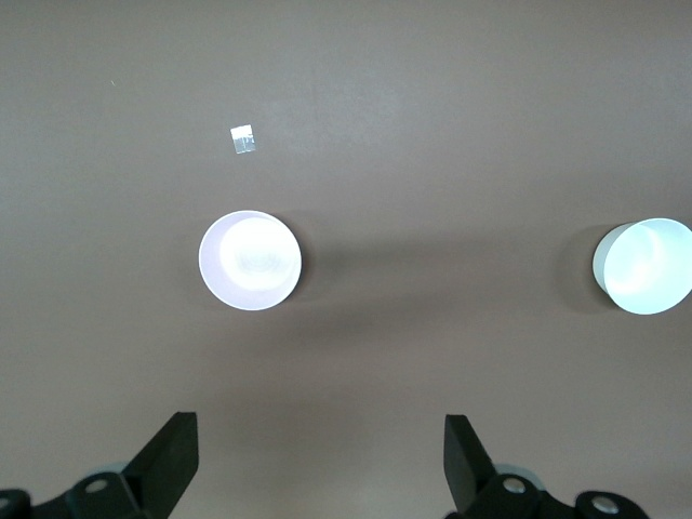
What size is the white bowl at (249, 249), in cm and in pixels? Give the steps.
Actual span ≈ 12.1 cm
Edge pixels: (199, 260), (301, 260)
Apparent span = 301 - 199 = 102 px
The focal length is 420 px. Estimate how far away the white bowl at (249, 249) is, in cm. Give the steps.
Depth = focal length · actual span / apparent span = 420 · 12.1 / 102 = 49.8 cm
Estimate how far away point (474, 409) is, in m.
0.581
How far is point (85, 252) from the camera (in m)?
0.524
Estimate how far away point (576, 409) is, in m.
0.583
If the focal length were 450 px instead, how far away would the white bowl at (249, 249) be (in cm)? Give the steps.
Depth = focal length · actual span / apparent span = 450 · 12.1 / 102 = 53.4 cm
